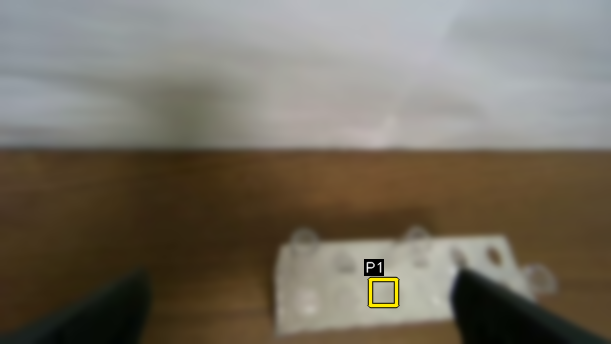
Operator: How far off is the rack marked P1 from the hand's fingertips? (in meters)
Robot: Estimated at 0.133 metres.
